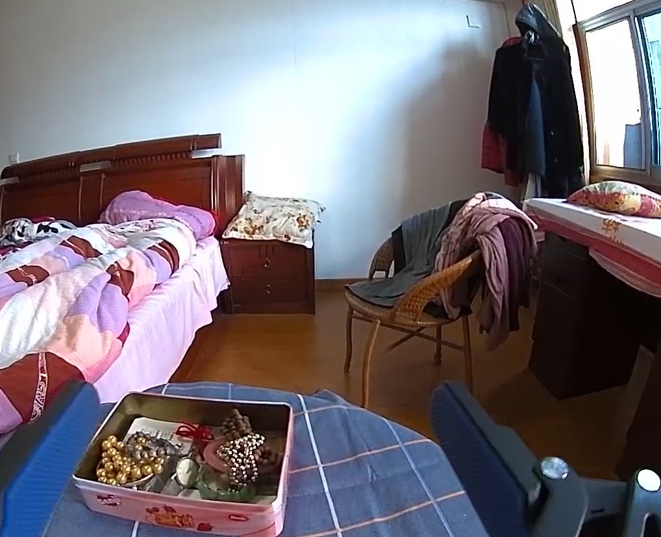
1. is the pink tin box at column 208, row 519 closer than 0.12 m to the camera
No
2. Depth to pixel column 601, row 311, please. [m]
1.3 m.
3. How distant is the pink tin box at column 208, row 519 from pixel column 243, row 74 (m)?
roughly 2.5 m
